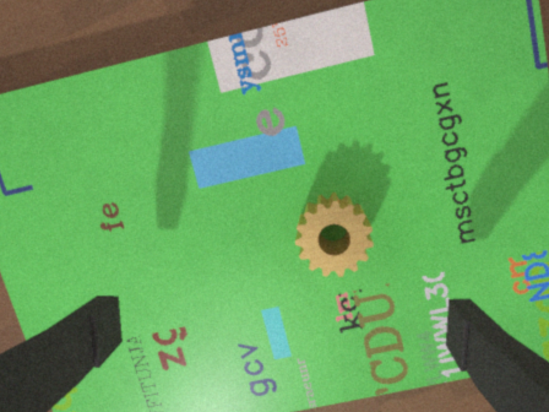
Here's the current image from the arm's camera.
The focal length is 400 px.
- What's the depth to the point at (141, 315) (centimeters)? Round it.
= 16
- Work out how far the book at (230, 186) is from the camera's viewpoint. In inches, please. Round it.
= 6
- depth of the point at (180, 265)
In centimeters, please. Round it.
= 16
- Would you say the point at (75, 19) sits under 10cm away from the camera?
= nope
